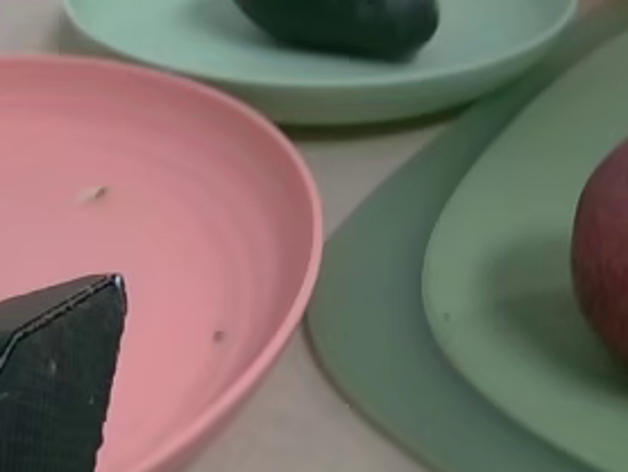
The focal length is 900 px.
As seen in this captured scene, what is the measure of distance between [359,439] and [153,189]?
101mm

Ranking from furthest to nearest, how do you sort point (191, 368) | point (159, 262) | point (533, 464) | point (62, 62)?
point (62, 62) > point (159, 262) > point (191, 368) > point (533, 464)

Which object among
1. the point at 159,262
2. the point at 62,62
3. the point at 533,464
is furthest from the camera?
the point at 62,62

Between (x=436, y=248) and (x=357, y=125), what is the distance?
73mm

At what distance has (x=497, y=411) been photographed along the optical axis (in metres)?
0.181

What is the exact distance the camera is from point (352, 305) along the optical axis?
0.689ft

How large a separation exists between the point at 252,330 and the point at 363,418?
3.2cm

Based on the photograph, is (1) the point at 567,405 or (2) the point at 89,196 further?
(2) the point at 89,196

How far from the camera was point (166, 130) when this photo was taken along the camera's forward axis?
0.263 metres

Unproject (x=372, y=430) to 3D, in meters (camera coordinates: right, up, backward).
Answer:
(0.012, -0.040, -0.182)

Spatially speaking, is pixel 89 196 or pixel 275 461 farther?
pixel 89 196

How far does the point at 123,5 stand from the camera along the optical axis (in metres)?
0.350

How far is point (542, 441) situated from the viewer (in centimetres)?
17.4

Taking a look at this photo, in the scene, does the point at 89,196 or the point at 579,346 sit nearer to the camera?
the point at 579,346

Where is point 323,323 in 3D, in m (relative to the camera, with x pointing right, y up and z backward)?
(0.002, -0.020, -0.206)

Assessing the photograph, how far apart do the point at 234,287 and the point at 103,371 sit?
0.376ft

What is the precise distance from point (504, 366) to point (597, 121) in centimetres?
11.9

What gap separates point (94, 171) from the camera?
0.258 metres

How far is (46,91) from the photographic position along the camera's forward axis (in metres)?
0.282

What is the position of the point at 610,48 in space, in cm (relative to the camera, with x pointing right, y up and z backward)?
(11.0, 6.9, -32.6)

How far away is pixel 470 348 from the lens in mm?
195

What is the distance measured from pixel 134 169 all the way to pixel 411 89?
86mm

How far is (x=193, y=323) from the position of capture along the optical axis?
20.4 cm
